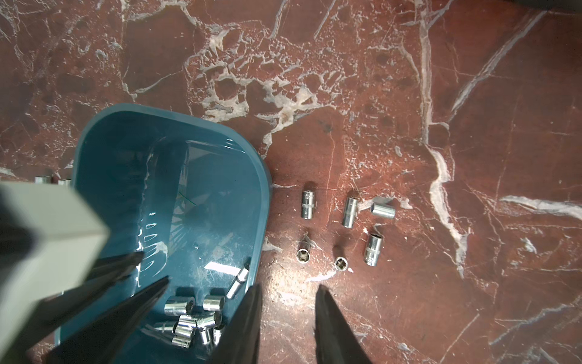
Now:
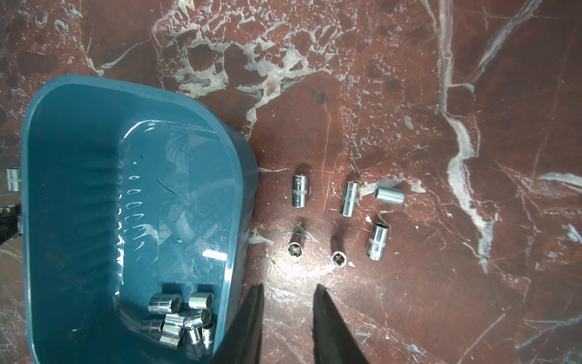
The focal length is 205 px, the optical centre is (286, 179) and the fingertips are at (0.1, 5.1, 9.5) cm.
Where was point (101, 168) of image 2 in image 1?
[131, 181]
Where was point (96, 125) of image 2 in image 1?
[133, 143]
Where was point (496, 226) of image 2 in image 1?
[470, 238]
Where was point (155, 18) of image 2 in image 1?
[188, 54]
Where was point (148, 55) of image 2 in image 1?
[179, 84]
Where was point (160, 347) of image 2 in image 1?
[171, 348]
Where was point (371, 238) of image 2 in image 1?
[368, 246]
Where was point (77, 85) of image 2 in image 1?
[130, 112]
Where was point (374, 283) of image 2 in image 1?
[370, 287]
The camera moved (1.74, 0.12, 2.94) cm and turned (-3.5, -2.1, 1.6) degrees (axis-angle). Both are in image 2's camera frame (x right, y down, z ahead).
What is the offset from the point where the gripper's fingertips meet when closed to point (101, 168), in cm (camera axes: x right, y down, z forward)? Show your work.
Same point in image 1: (131, 181)
Lens distortion: small
Without the rotation = (131, 181) rotated by (3.5, 2.1, -1.6) degrees = (142, 173)
Parallax in x = 142 - 101 = 41 px
Pixels from centre = 142 - 286 = -144 px
Depth = (focal length · move right - pixels from centre · move ahead) / parallax = (205 · 1.74 - (-144) · 2.94) / 41 = (356.7 - (-423.36)) / 41 = 780.06 / 41 = 19.0 cm
Right of the camera = (x - centre x) · depth / focal length = (101 - 286) · 19.0 / 205 = -17.1 cm
Down from the camera = (y - centre y) · depth / focal length = (168 - 179) · 19.0 / 205 = -1.0 cm
Offset = (right, down, depth) - fingertips = (-17.1, -1.0, 19.0) - (0.1, 5.1, 9.5) = (-17.2, -6.1, 9.5) cm
Between the fingers? no
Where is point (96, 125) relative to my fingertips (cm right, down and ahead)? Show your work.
Same point in image 1: (133, 143)
Lens distortion: small
Without the rotation = (133, 143) rotated by (3.5, 2.1, -1.6) degrees = (142, 135)
Parallax in x = 142 - 96 = 46 px
Pixels from centre = 142 - 286 = -144 px
Depth = (focal length · move right - pixels from centre · move ahead) / parallax = (205 · 1.74 - (-144) · 2.94) / 46 = (356.7 - (-423.36)) / 46 = 780.06 / 46 = 17.0 cm
Right of the camera ≈ -15.9 cm
Down from the camera ≈ -4.1 cm
Offset = (right, down, depth) - fingertips = (-15.9, -4.1, 17.0) - (0.1, 5.1, 9.5) = (-16.0, -9.2, 7.5) cm
Between the fingers? no
